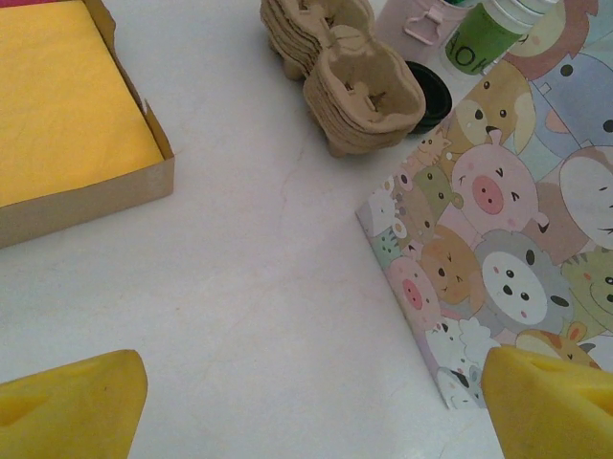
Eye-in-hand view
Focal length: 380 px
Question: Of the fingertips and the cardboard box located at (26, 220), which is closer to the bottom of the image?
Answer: The fingertips are closer to the bottom edge than the cardboard box located at (26, 220).

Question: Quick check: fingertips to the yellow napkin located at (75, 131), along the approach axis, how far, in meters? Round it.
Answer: 0.24m forward.

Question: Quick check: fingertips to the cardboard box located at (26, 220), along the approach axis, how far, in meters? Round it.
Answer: 0.16m forward.

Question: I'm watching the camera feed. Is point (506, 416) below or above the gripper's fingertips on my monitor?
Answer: In the image, point (506, 416) is below the gripper's fingertips.

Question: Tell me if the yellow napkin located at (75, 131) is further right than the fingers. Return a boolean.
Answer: False

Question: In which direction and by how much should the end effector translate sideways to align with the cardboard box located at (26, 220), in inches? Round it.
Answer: Around 8in left.

